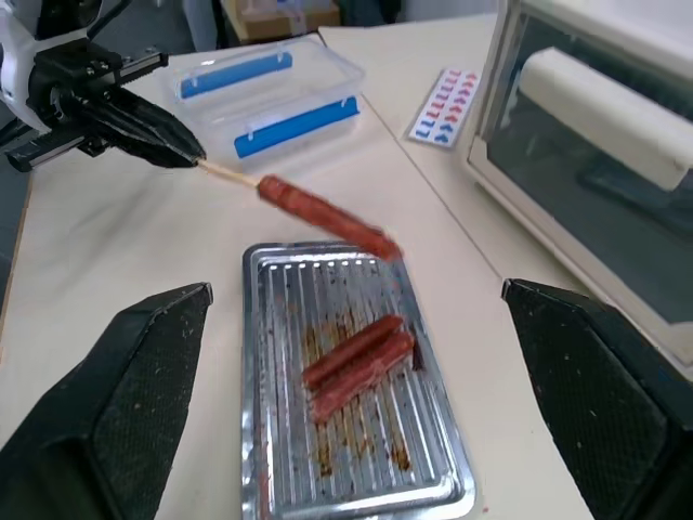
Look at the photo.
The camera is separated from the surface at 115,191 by 434 mm.
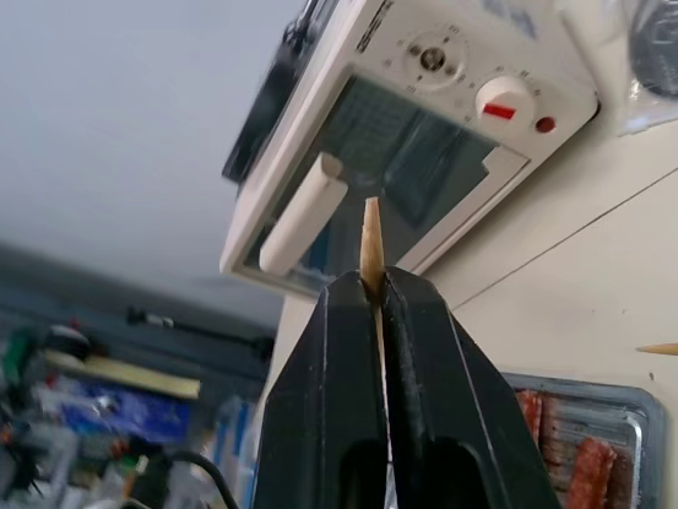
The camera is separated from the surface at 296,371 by 69 mm.
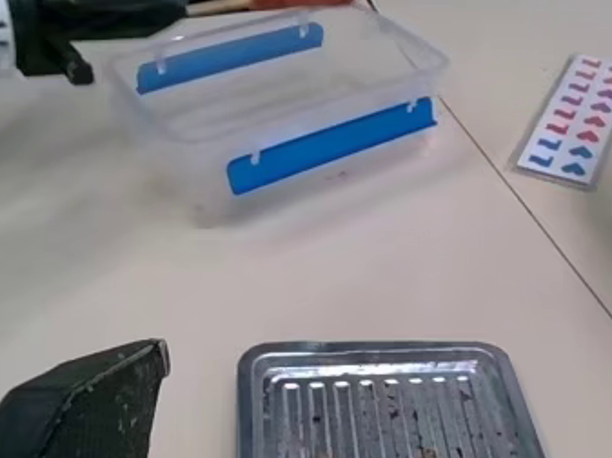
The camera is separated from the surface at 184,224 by 465 mm.
